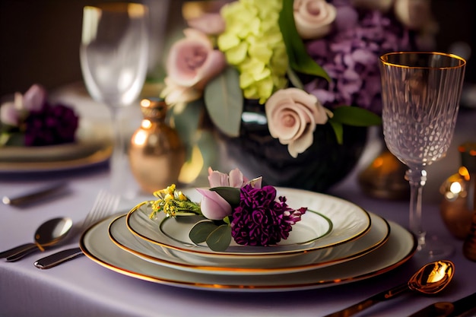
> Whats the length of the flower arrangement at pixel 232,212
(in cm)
close to 14.1 centimeters
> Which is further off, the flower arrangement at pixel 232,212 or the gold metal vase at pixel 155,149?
The gold metal vase lies farther out.
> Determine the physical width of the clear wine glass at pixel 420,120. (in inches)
Something like 2.8 inches.
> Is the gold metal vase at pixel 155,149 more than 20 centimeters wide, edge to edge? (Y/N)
N
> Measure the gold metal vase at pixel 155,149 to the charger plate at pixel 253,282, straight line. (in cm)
approx 35.1 centimeters
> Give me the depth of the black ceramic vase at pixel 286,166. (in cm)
Roughly 113.3 centimeters.
